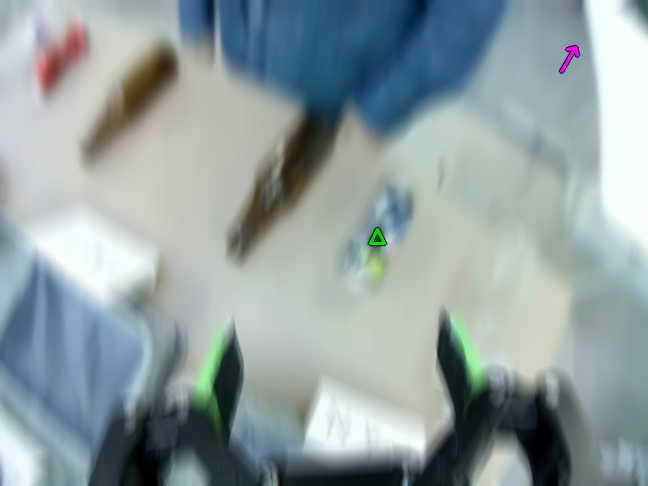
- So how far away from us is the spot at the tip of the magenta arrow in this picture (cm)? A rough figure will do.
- 185cm
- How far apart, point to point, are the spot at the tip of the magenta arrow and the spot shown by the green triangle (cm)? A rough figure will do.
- 262cm
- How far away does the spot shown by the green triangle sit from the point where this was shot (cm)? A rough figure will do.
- 41cm
